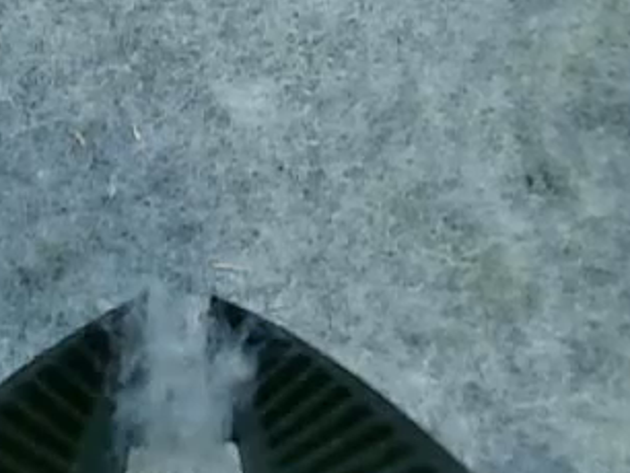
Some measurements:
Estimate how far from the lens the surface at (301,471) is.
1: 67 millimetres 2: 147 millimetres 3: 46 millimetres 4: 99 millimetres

4

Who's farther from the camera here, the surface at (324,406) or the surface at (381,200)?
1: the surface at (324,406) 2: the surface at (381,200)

2

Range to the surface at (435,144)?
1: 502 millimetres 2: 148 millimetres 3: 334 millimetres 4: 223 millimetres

2

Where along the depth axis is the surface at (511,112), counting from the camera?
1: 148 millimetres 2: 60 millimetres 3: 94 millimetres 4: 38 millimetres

1

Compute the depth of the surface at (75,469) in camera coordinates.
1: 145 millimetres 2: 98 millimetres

2

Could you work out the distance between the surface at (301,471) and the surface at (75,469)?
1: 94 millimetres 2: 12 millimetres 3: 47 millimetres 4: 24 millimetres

4

